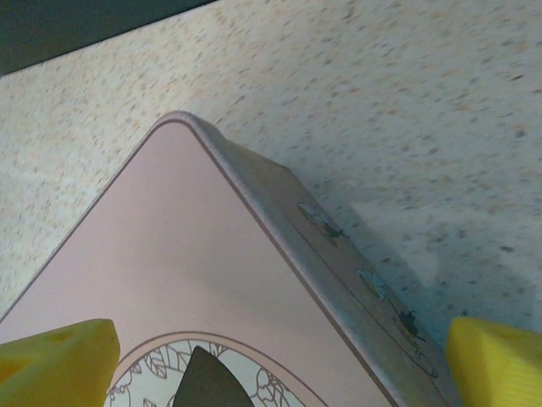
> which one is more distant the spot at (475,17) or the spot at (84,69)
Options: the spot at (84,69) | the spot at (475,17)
the spot at (84,69)
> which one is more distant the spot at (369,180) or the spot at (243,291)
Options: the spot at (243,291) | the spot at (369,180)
the spot at (369,180)
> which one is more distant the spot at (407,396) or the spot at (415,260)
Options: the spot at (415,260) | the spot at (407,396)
the spot at (415,260)
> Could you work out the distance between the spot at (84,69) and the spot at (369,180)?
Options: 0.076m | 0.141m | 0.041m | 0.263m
0.263m
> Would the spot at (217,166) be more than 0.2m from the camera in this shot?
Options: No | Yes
No
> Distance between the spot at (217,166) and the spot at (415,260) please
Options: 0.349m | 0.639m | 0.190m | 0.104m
0.104m
